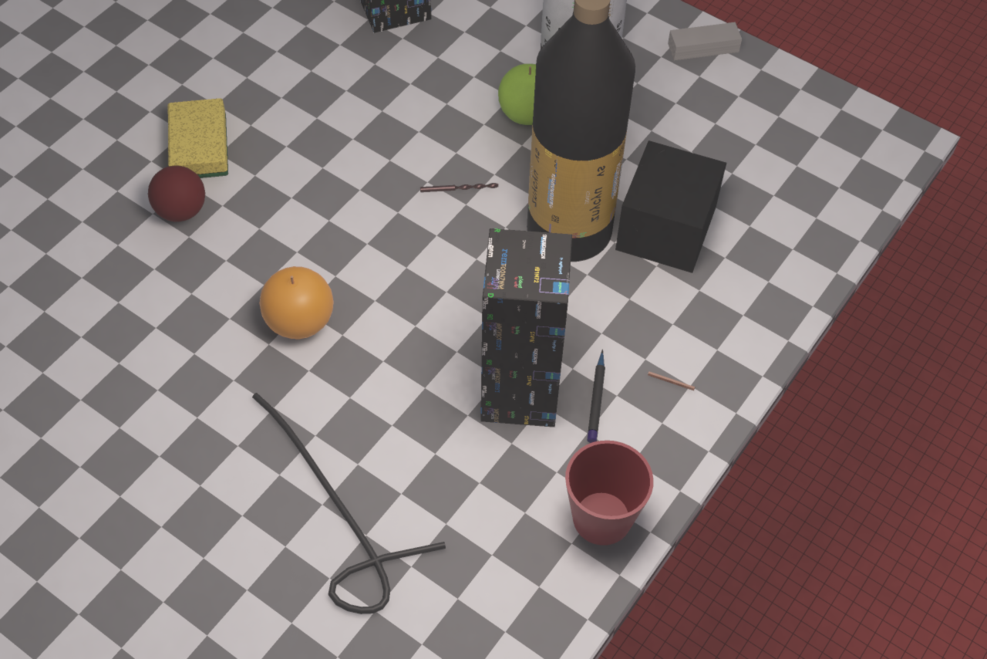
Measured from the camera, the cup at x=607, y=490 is 120cm away.
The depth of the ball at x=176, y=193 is 133cm.
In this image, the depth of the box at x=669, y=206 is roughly 130cm.
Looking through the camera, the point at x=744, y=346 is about 130cm away.
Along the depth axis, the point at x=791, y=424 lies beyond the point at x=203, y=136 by 77cm.
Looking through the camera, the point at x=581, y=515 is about 114cm away.
